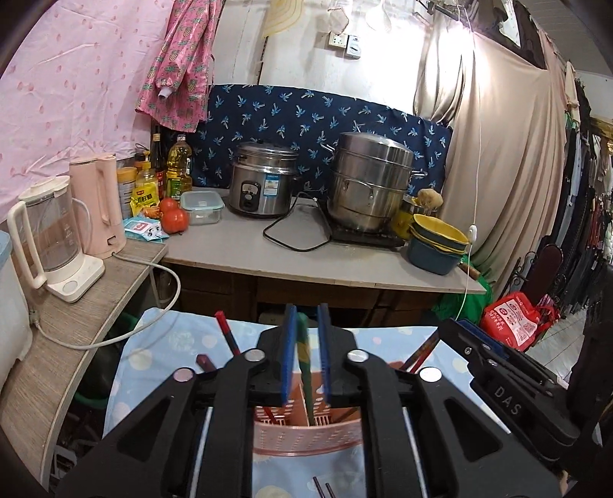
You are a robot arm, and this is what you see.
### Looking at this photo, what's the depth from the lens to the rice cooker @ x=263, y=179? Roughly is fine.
Close to 30 inches.

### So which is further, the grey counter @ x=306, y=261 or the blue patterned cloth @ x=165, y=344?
It's the grey counter.

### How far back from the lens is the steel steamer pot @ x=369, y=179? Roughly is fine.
Close to 28 inches.

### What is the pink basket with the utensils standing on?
A light blue tablecloth with pale dots

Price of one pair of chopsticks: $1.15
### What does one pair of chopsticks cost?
One pair of chopsticks costs $1.15.

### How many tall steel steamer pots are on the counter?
One

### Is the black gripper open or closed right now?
Open

